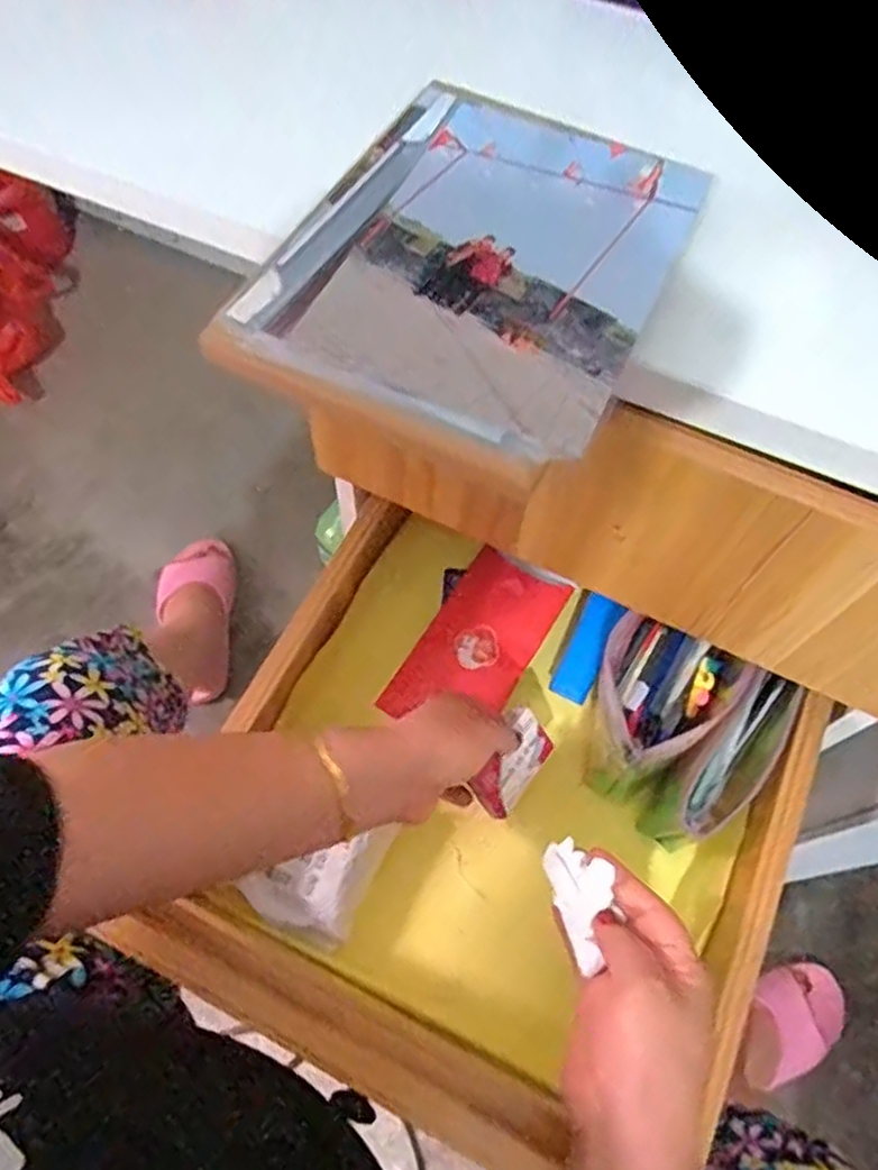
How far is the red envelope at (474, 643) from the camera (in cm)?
59.6
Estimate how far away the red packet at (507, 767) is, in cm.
51.7
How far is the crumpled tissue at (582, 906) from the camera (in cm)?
42.1
